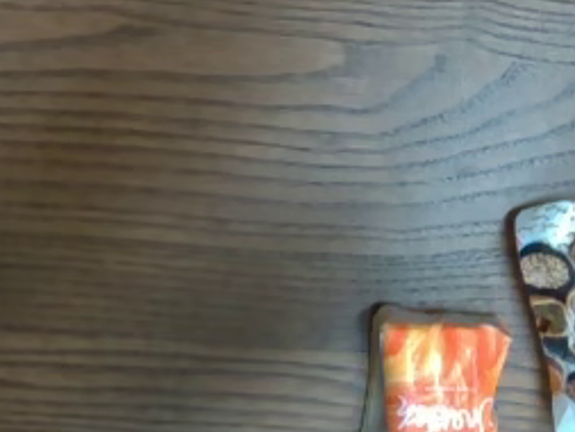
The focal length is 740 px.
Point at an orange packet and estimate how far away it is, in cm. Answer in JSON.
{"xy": [439, 351], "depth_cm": 27.4}
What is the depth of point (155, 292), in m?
0.29
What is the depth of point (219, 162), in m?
0.29
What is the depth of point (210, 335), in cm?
29.7
